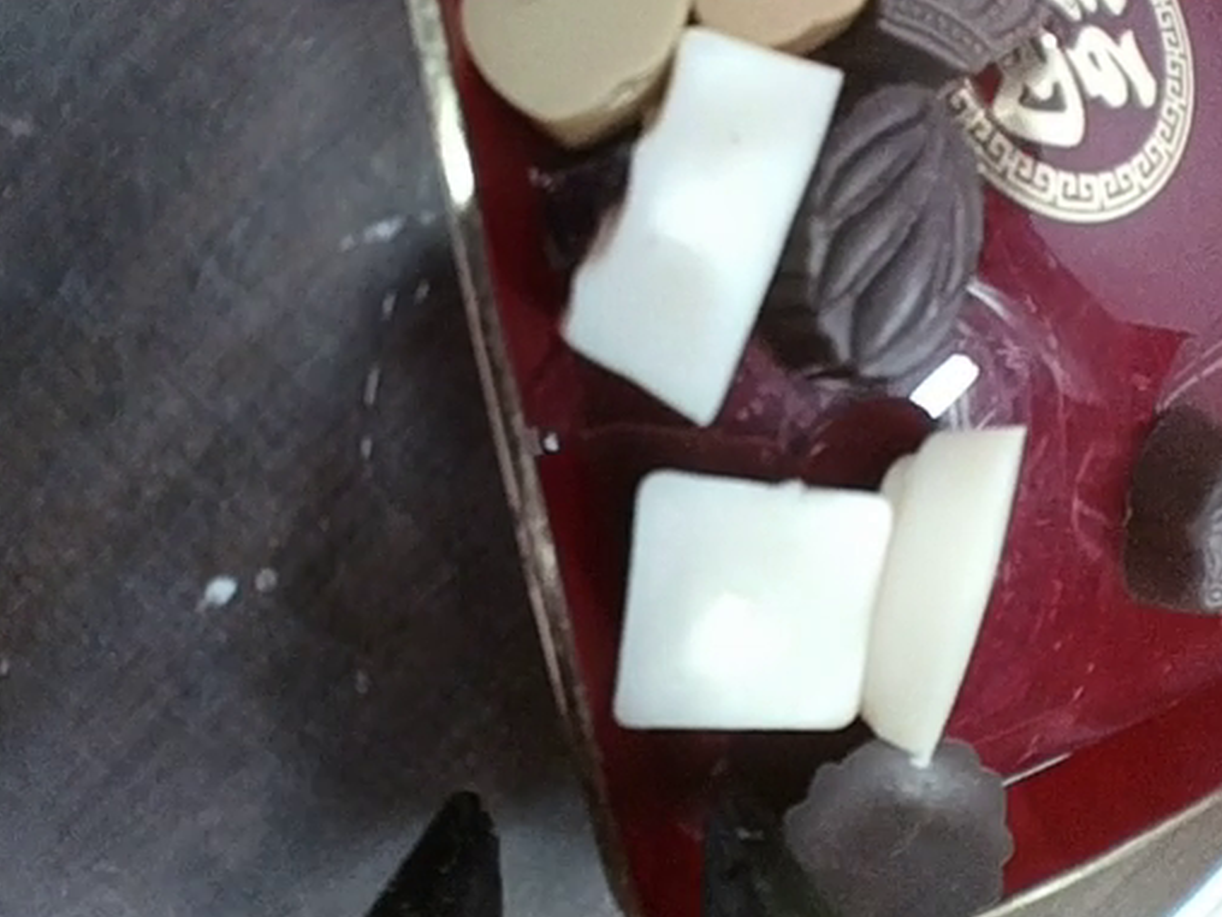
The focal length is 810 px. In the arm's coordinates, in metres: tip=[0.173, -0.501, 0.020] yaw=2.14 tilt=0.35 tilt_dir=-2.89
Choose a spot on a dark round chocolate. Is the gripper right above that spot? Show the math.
Dark round chocolate: at (1213, 518)
Going straight down, the gripper lands at: (599, 830)
Gap right in the image ≈ 0.084 m
Gap up in the image ≈ 0.039 m
Image right, in the arm's axes = (cos(yaw), sin(yaw)) = (cos(2.14), sin(2.14)) = (-0.539, 0.842)
Image up, in the arm's axes = (-sin(yaw), cos(yaw)) = (-0.842, -0.539)
Move = gap right × image right + gap up × image up = 0.084 × (-0.539, 0.842) + 0.039 × (-0.842, -0.539) = (-0.078, 0.050) m
Target = tip + move = (0.173, -0.501) + (-0.078, 0.050) = (0.095, -0.451) m
Length of the move = √((-0.078)² + 0.050²) = 0.093 m
Lined up (within 0.02 m)? 0.093 ≥ 0.02, so no
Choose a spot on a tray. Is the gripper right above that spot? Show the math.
Tray: at (1160, 253)
Going straight down, the gripper lands at: (599, 830)
Gap right in the image ≈ 0.083 m
Gap up in the image ≈ 0.075 m
Image right, in the arm's axes = (cos(yaw), sin(yaw)) = (cos(2.14), sin(2.14)) = (-0.539, 0.842)
Image up, in the arm's axes = (-sin(yaw), cos(yaw)) = (-0.842, -0.539)
Move = gap right × image right + gap up × image up = 0.083 × (-0.539, 0.842) + 0.075 × (-0.842, -0.539) = (-0.108, 0.029) m
Target = tip + move = (0.173, -0.501) + (-0.108, 0.029) = (0.065, -0.472) m
Length of the move = √((-0.108)² + 0.029²) = 0.112 m
Lined up (within 0.02 m)? 0.112 ≥ 0.02, so no
